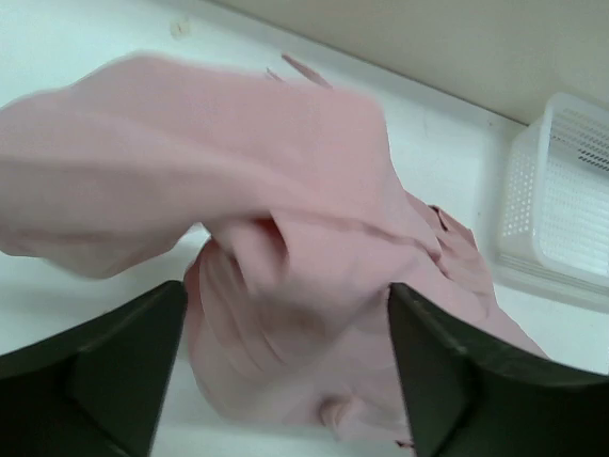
Depth of the surface at (28, 38) minus depth of the surface at (444, 447) in centimetres?
38.6
the depth at the surface at (301, 303) in centimetres?
14.9
Depth reading at the surface at (185, 37) in centimetres?
53.4
The surface at (81, 385) and the surface at (598, 107): how much farther off is the second one in centimetres?
55.4
From the surface at (28, 38), how far is the surface at (81, 385) in centimetres?
53.8
the surface at (149, 316) further than 6 centimeters from cam
Yes
